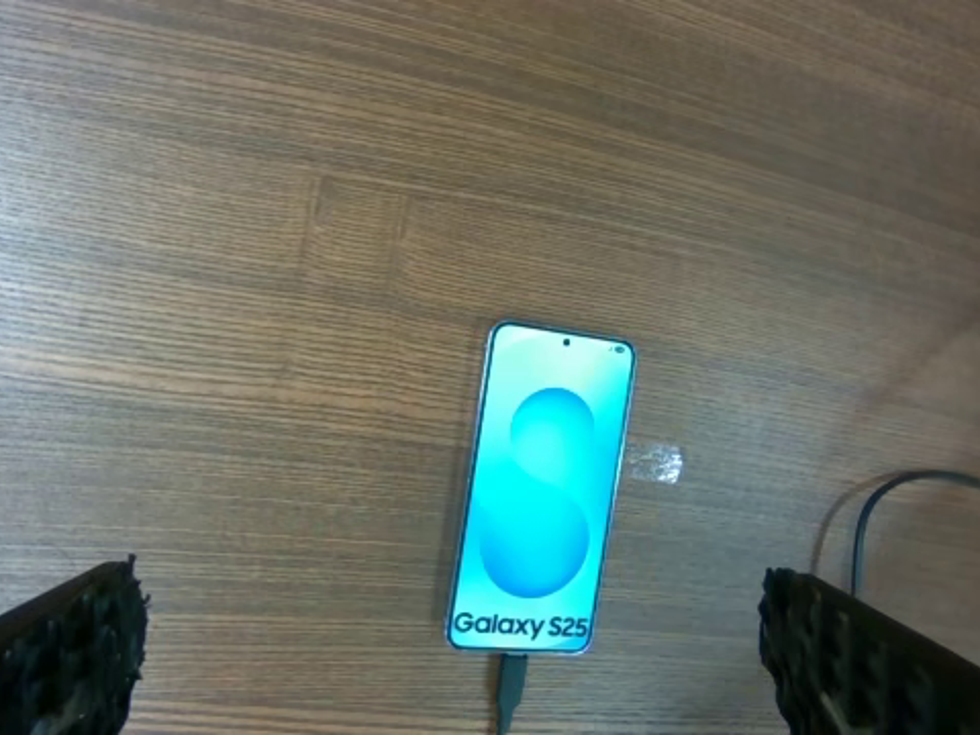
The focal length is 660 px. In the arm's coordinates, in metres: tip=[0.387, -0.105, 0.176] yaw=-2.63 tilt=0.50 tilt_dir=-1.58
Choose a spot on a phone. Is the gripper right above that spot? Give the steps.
Phone: pixel (560, 374)
Spot straight below the gripper: (344, 435)
Error right in the picture ~ 0.095 m
Error up in the picture ~ 0.026 m
Picture right, in the arm's axes = (cos(yaw), sin(yaw)) = (cos(-2.63), sin(-2.63)) = (-0.872, -0.490)
Picture up, in the arm's axes = (-sin(yaw), cos(yaw)) = (0.490, -0.872)
Move = error right * picture right + error up * picture up = 0.095 * (-0.872, -0.490) + 0.026 * (0.490, -0.872) = (-0.070, -0.069) m
New position = tip + move = (0.387, -0.105) + (-0.070, -0.069) = (0.317, -0.174) m
Length of the move = sqrt((-0.070)**2 + (-0.069)**2) = 0.098 m
Lined up (within 0.02 m)? 0.098 >= 0.02, so no
